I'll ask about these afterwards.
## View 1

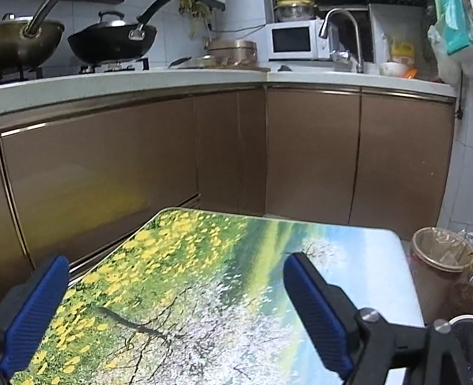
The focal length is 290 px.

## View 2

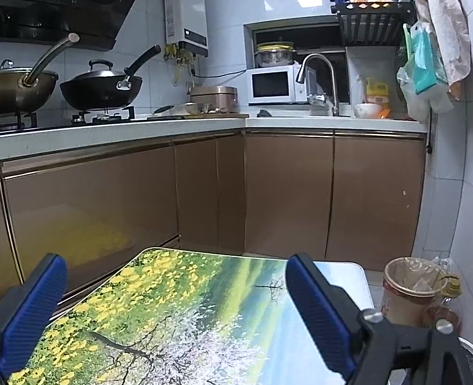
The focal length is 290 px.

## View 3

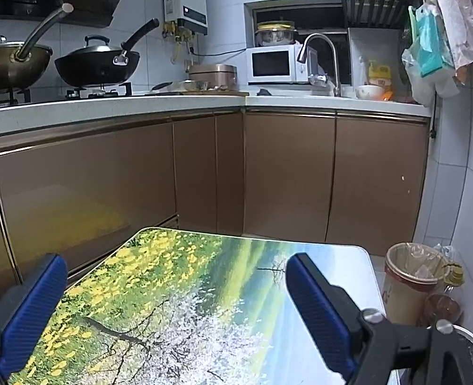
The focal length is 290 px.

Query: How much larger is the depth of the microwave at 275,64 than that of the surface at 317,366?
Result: ~140.2 cm
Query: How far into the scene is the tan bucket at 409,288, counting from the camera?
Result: ~82.7 cm
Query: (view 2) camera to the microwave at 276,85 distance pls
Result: ~182.6 cm
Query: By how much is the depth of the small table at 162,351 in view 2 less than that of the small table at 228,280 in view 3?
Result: 14.4 cm
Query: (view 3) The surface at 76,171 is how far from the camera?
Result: ~55.4 cm
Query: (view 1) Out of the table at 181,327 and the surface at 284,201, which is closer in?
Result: the table at 181,327
